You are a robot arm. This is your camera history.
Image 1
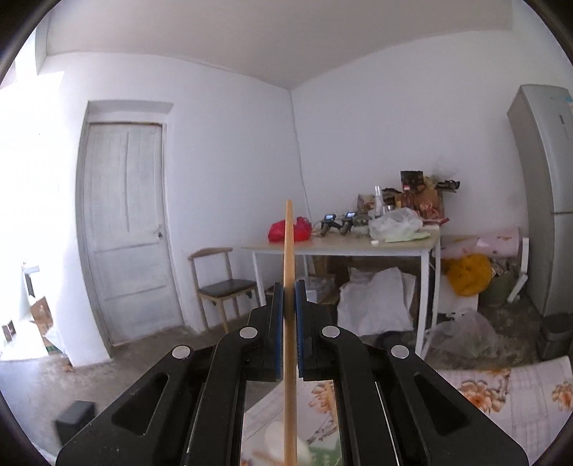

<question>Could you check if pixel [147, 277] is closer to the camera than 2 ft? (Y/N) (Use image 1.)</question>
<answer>N.</answer>
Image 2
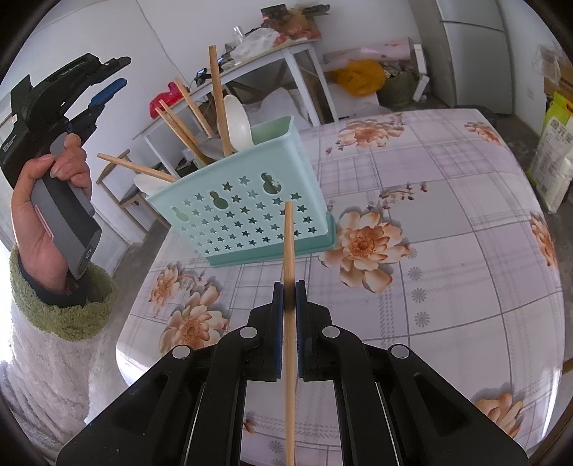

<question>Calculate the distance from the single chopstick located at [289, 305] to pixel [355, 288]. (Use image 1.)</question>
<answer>I get 4.5 ft.</answer>
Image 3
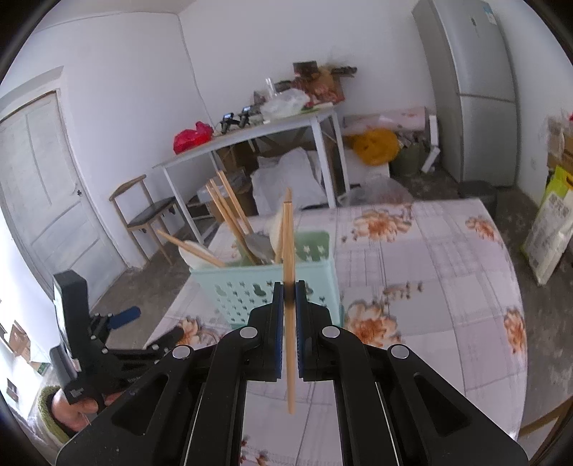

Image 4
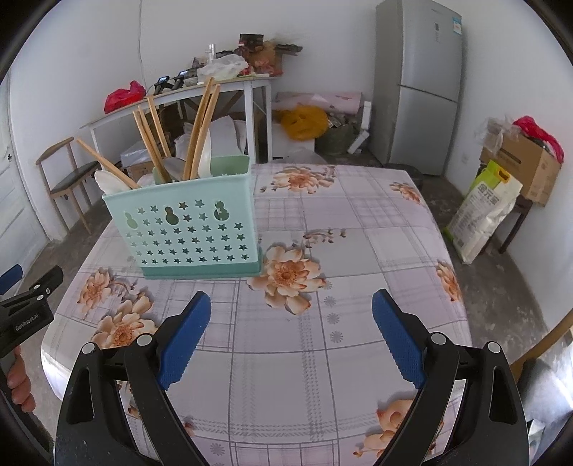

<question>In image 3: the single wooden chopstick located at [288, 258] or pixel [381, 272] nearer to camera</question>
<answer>Closer: the single wooden chopstick located at [288, 258]</answer>
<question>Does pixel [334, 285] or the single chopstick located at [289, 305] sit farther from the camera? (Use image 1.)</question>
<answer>Pixel [334, 285], it's more distant.</answer>
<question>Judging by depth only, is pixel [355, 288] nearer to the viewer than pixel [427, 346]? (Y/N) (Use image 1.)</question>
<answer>N.</answer>
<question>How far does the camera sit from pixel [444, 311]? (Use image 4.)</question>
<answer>0.6 ft, roughly.</answer>
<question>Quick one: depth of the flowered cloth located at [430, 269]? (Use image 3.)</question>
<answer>Maybe 1.0 ft.</answer>
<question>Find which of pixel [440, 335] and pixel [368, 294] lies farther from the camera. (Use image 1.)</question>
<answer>Pixel [368, 294] is the more distant one.</answer>
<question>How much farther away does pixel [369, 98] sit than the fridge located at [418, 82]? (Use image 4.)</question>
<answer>Approximately 1.9 ft.</answer>
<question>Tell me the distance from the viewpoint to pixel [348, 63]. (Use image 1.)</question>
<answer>Its depth is about 6.5 ft.</answer>
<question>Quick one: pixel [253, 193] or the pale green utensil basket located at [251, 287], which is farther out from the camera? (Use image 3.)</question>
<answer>Pixel [253, 193] sits farther back.</answer>
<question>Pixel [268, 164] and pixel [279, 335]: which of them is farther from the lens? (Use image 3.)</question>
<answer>I think pixel [268, 164].</answer>
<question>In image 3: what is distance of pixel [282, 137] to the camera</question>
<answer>Estimated at 6.6 ft.</answer>
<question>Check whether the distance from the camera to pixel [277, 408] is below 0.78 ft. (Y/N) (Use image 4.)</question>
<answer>Y.</answer>
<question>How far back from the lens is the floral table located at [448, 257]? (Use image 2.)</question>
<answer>It's 0.6 ft away.</answer>
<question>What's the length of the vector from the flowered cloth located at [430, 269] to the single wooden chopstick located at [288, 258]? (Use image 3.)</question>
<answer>My estimate is 1.0 ft.</answer>
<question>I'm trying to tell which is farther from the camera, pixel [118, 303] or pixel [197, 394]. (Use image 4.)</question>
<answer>Pixel [118, 303], by depth.</answer>
